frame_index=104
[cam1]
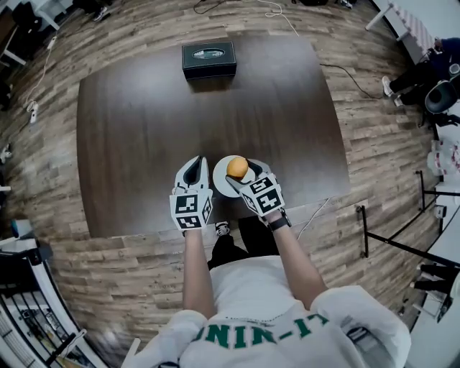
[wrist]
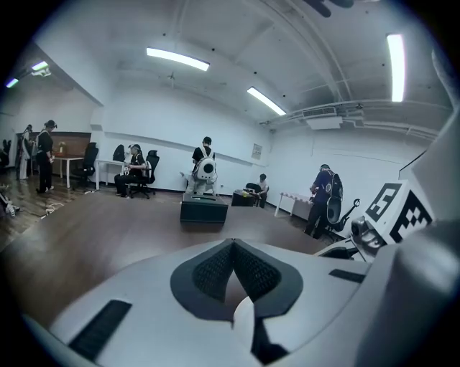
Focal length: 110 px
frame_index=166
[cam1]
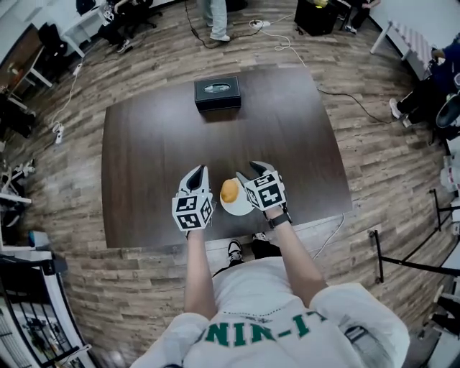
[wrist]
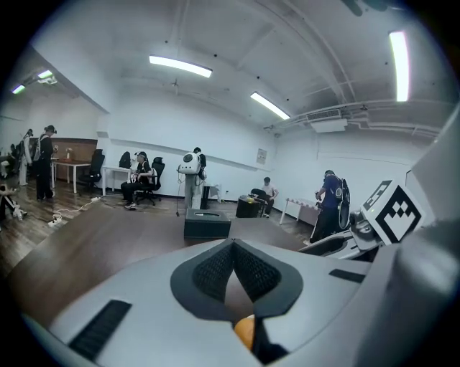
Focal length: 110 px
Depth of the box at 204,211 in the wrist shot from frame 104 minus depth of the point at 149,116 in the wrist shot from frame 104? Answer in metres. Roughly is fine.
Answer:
about -2.0 meters
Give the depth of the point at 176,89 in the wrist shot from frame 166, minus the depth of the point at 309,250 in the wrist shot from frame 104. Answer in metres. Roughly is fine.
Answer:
1.8 meters
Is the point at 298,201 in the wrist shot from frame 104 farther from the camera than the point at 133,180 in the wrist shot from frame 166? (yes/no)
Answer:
yes
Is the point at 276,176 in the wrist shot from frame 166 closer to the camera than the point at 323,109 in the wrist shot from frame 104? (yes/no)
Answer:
no
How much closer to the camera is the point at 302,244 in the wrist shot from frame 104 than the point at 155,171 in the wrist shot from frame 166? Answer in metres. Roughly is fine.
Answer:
2.1 meters
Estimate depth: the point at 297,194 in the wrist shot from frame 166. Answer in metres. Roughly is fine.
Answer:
about 3.6 meters
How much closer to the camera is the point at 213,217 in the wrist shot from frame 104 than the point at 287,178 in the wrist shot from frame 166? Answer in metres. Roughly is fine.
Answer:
3.5 meters
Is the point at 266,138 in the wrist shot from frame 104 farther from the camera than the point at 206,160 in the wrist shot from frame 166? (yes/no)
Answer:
yes
